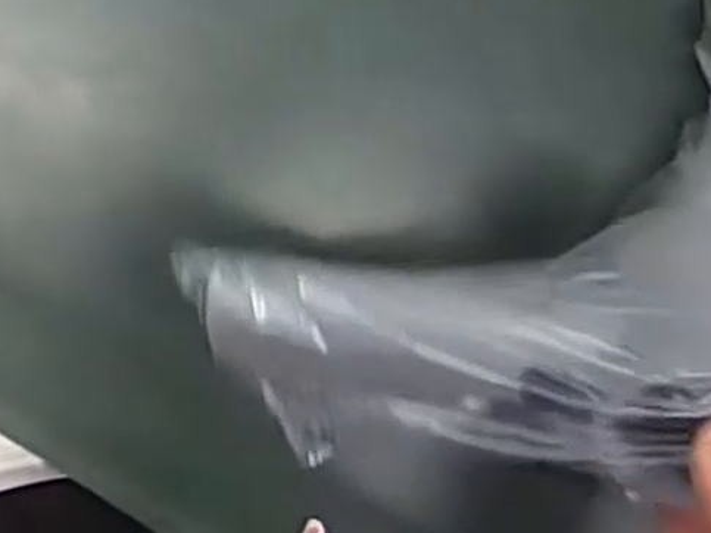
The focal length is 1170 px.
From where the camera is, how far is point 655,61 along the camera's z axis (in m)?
0.399

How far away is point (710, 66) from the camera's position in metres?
0.373

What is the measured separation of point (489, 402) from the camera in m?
0.309

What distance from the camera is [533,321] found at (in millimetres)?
307

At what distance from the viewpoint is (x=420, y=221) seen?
0.433 m

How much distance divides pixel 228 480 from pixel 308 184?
0.113m

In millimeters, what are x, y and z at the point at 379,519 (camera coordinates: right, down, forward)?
(6, 83, 403)

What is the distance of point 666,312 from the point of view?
0.994 ft

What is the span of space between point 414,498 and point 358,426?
0.032 m

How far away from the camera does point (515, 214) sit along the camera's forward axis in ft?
1.392

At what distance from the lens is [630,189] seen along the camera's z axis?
40.6 cm

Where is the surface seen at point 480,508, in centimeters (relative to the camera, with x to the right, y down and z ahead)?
(4.0, 7.9, 40.6)

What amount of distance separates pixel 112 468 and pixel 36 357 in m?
0.044

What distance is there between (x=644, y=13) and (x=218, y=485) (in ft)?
0.692

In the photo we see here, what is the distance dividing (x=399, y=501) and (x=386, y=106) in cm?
13.9

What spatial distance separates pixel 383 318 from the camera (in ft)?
1.007

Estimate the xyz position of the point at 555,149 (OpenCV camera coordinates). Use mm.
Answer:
(68, -41, 416)
